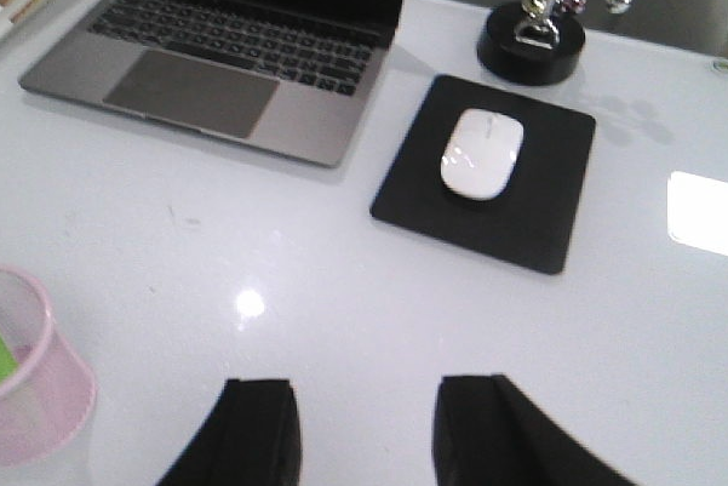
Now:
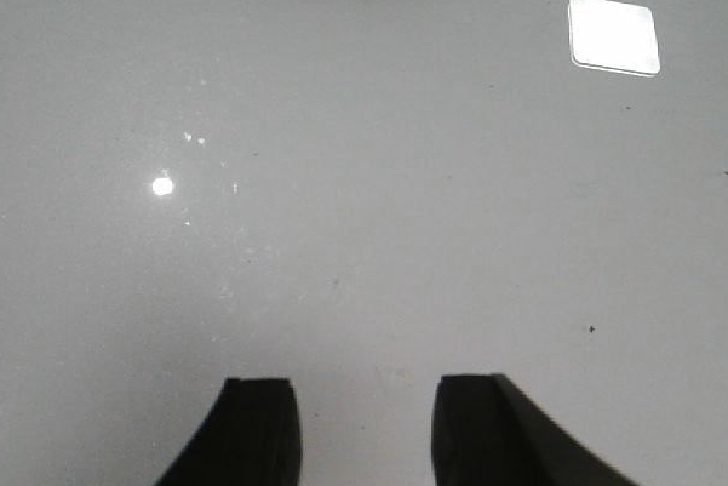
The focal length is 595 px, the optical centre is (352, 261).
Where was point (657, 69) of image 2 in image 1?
out of view
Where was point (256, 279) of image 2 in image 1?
out of view
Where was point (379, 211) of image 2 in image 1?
out of view
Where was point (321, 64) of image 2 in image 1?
[460, 358]
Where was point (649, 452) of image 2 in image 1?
out of view
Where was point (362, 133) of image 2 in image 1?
hidden
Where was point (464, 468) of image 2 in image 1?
on the gripper
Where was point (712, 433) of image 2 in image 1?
out of view
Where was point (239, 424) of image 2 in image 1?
on the gripper
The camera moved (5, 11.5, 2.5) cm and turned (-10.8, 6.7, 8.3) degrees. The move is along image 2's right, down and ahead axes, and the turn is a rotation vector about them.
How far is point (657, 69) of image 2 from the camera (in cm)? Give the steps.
Match in image 1: out of view, so can't triangulate
Depth by eye ≈ 44.0 cm
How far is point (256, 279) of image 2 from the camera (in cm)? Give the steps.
Match in image 1: out of view, so can't triangulate
Depth by eye ≈ 33.7 cm
